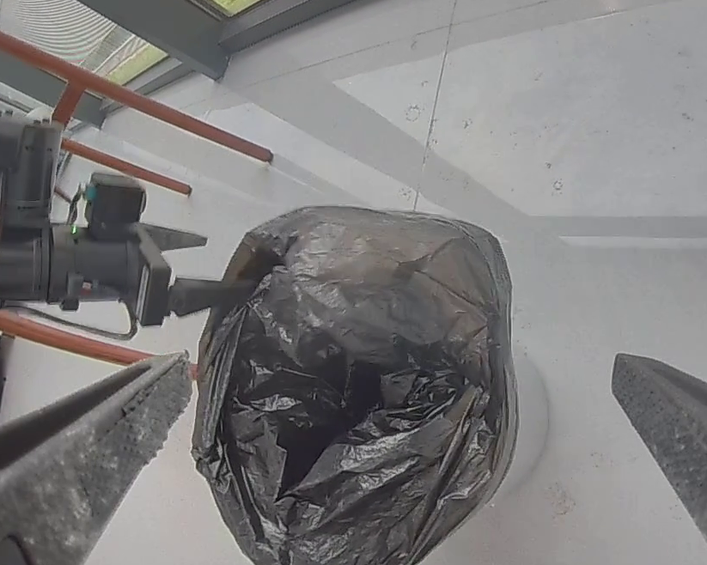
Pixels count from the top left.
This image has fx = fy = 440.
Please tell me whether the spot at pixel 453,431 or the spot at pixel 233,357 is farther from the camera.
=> the spot at pixel 233,357
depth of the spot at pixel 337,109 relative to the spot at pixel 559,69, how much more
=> 10.9 inches
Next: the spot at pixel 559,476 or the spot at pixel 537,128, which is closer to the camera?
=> the spot at pixel 559,476
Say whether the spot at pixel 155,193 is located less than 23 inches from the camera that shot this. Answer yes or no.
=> no
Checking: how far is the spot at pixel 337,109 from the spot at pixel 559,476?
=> 24.8 inches
